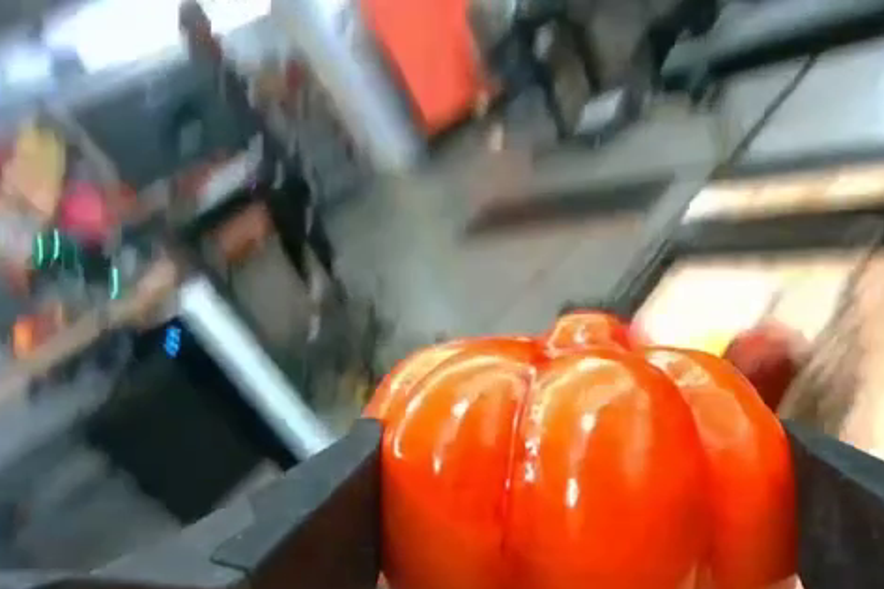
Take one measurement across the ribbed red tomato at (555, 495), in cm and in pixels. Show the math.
True size ~ 6.2 cm
Opposite edges: (383, 502), (792, 486)
Size in the image = sqrt((792 - 383)**2 + (502 - 486)**2) = 409 px
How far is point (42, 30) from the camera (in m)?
2.938
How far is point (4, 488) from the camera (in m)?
2.460
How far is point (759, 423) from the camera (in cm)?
9.5
